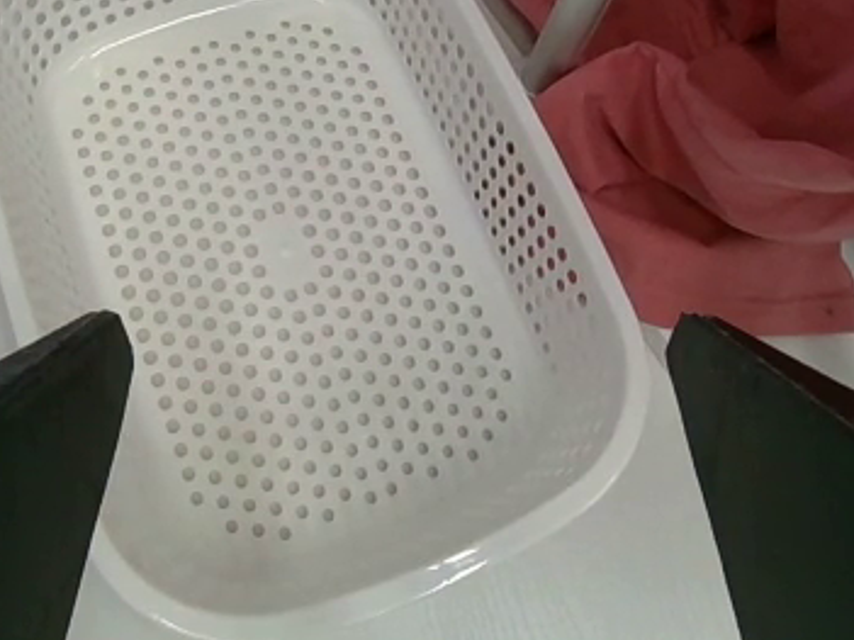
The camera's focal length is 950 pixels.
Check the distance from my fingertips to the white basket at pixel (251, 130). [millimeters]
385 mm.
